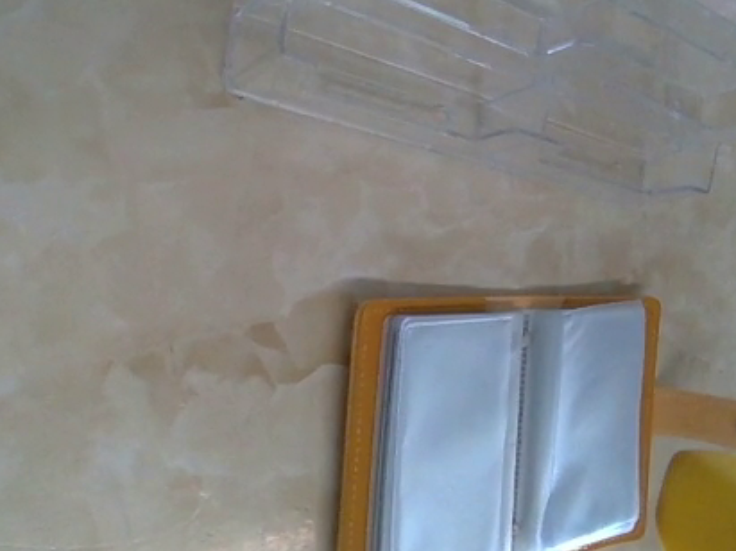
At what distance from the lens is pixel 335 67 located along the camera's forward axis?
0.216m

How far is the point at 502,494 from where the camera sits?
0.860 ft

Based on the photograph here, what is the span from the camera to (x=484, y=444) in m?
0.255

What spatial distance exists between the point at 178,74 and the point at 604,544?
0.842 feet

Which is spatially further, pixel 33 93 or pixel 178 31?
pixel 178 31

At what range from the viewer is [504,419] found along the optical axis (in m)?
0.259

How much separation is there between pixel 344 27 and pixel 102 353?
122mm

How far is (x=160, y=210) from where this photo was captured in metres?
0.187

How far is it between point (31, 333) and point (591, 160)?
0.728 feet

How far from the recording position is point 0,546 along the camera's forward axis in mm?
171

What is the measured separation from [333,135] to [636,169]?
0.510ft

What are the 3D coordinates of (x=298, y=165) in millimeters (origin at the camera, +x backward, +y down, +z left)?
(-212, -33, 21)

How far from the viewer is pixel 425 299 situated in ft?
0.789

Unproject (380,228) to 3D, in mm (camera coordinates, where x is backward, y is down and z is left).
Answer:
(-232, -16, -4)

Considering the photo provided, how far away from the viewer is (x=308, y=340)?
8.63 inches

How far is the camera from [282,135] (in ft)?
0.680

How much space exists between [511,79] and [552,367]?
0.107 meters

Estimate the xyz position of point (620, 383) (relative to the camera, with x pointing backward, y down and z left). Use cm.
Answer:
(-29.6, 4.3, -10.1)

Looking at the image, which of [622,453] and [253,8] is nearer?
[253,8]

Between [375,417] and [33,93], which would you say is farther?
[375,417]

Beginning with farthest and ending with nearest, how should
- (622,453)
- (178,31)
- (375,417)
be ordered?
1. (622,453)
2. (375,417)
3. (178,31)

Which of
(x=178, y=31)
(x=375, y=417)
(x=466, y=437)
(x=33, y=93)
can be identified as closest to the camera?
(x=33, y=93)

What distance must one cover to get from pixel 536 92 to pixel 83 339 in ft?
0.612
